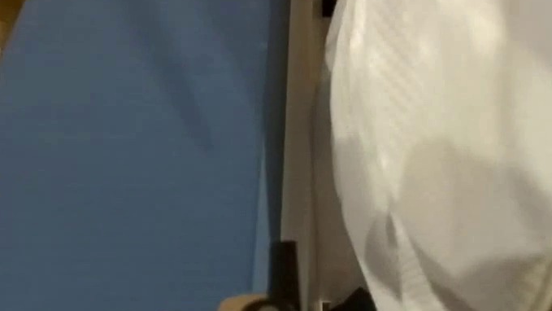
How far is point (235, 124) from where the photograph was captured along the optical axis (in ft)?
0.73

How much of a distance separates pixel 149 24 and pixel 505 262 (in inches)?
7.67

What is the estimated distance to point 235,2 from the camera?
0.27 meters

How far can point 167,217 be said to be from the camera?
0.659ft

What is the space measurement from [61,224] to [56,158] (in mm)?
32

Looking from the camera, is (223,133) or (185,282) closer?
(185,282)

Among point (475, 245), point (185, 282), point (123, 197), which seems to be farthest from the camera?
point (123, 197)

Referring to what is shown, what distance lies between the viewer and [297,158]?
0.25 metres

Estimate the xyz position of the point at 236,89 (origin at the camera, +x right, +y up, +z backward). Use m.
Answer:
(-0.015, 0.025, -0.235)

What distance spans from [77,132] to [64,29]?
0.07 m

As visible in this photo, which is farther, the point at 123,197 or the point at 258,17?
the point at 258,17

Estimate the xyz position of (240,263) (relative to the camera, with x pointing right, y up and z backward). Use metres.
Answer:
(-0.011, -0.034, -0.185)

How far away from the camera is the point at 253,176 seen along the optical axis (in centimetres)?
20.7

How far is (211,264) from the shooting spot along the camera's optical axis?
187 mm

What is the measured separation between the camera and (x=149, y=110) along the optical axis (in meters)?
0.23

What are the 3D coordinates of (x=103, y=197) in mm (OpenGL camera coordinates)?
(-61, -15, -211)

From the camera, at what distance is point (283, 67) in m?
0.26

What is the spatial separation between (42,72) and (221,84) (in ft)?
0.27

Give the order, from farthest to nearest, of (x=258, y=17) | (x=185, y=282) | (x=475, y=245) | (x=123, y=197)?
(x=258, y=17) > (x=123, y=197) > (x=185, y=282) > (x=475, y=245)

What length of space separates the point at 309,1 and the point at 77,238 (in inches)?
6.43

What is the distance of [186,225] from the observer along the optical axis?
0.20 metres

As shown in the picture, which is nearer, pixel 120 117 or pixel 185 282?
pixel 185 282
